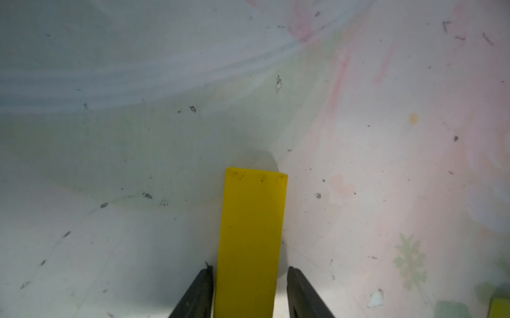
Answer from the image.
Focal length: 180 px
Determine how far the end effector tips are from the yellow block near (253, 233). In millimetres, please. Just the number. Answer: 27
